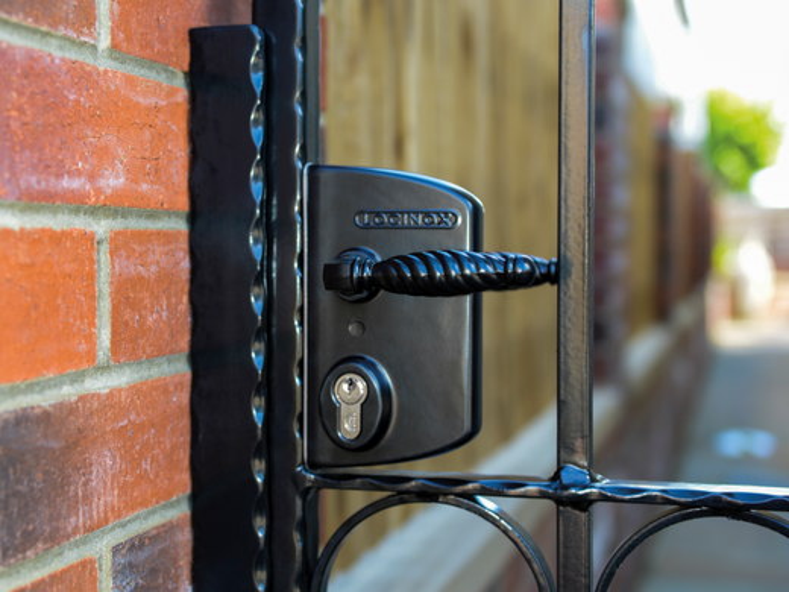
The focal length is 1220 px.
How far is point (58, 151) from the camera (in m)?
0.57
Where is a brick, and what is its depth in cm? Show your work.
Location: (149, 293)
Endpoints: (147, 357), (150, 231)
Size in pixels = √((150 − 147)² + (357 − 231)²) = 126 px
Actual size ≈ 6.5 cm
Distance = focal length × actual size ÷ size in pixels = 1220 × 6.5 ÷ 126 = 62.9 cm
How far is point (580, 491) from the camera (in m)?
0.62
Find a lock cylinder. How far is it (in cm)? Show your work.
Location: (355, 403)
Endpoints: (352, 450), (358, 355)
Size in pixels = √((358 − 352)² + (450 − 355)²) = 95 px
Actual size ≈ 5.0 cm
Distance = focal length × actual size ÷ size in pixels = 1220 × 5.0 ÷ 95 = 64.2 cm
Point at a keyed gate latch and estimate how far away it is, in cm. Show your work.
Location: (387, 331)
Endpoints: (384, 462), (405, 173)
Size in pixels = √((405 − 384)² + (462 − 173)²) = 290 px
Actual size ≈ 15.2 cm
Distance = focal length × actual size ÷ size in pixels = 1220 × 15.2 ÷ 290 = 63.9 cm
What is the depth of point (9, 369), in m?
0.55
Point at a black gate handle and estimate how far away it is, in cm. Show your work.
Location: (433, 273)
Endpoints: (323, 277), (557, 270)
Size in pixels = √((557 − 323)² + (277 − 270)²) = 234 px
Actual size ≈ 11.5 cm
Distance = focal length × actual size ÷ size in pixels = 1220 × 11.5 ÷ 234 = 60.0 cm
